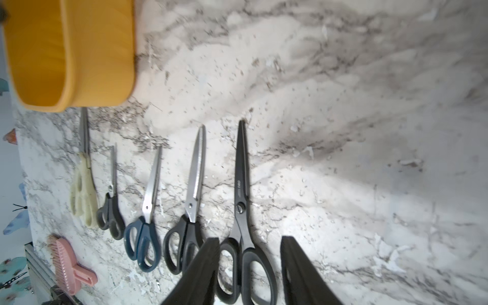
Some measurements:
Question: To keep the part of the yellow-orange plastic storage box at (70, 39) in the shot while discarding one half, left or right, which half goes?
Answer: Right.

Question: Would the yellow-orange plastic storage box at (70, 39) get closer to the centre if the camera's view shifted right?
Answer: No.

